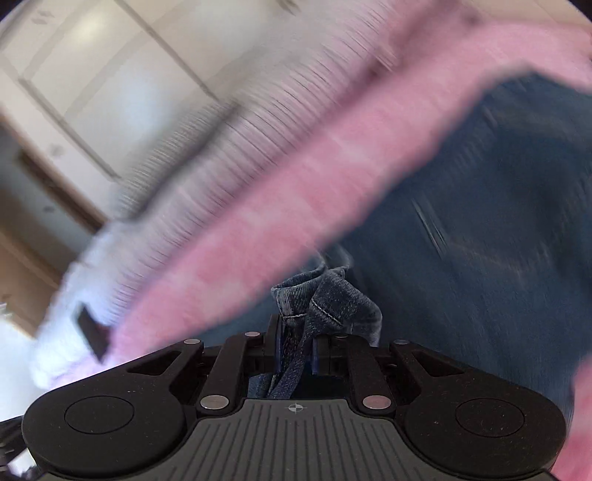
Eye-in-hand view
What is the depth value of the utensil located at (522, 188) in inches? utensil not visible
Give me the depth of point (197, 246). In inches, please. 19.4
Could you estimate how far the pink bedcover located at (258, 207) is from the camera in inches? 17.6
